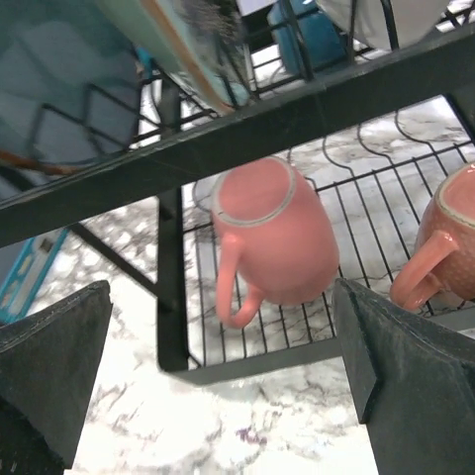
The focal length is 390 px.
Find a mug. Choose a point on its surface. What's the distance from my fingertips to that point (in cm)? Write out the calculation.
Where the fingertips would meet: at (223, 291), depth ≈ 14.9 cm
Mug: at (271, 223), depth ≈ 24.0 cm
Forward = object depth − fingertip depth = 24.0 − 14.9 = 9.1 cm
Right of the fingertips ≈ 2.6 cm
Down from the fingertips ≈ -3.0 cm
Straight-line distance = √(forward² + right² + down²) = √(9.1² + 2.6² + (-3.0)²) = 9.9 cm
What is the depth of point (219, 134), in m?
0.110
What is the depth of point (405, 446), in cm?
9.1
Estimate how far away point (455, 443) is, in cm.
6.9
